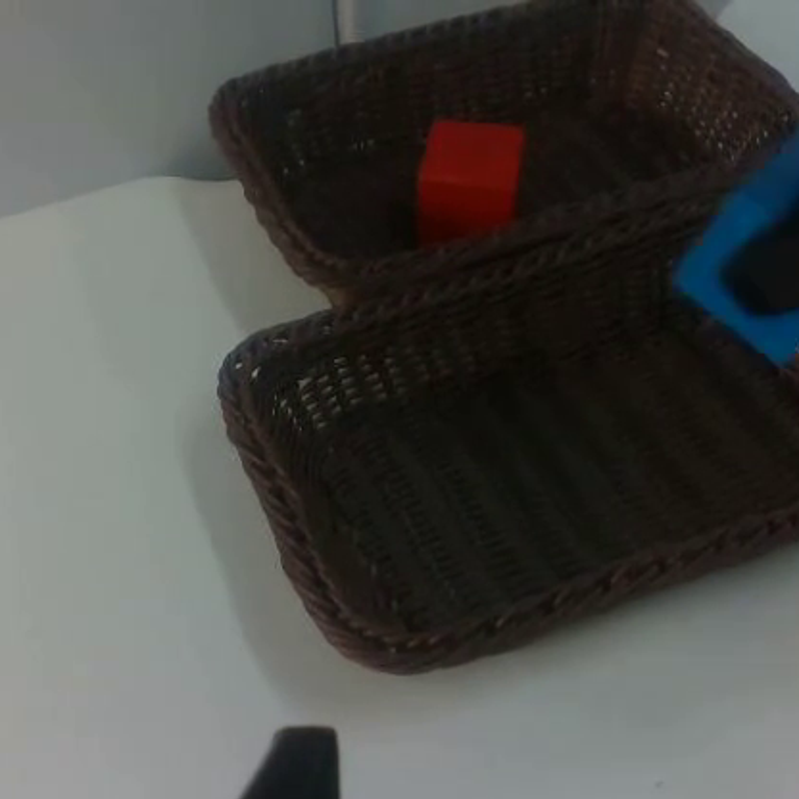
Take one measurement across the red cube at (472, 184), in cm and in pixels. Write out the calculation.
Real span ≈ 4.9 cm
Endpoints: (419, 181), (516, 188)
Apparent span = √((516 − 419)² + (188 − 181)²) = 97 px
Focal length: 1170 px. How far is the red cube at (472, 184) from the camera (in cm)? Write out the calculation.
Distance from the camera = focal length × real span / apparent span = 1170 × 4.9 / 97 = 59.1 cm
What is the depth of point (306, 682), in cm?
49.2
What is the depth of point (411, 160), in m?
0.696
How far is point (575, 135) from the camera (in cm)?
70.5
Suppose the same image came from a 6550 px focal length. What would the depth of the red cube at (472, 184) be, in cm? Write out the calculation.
Distance from the camera = focal length × real span / apparent span = 6550 × 4.9 / 97 = 330.9 cm
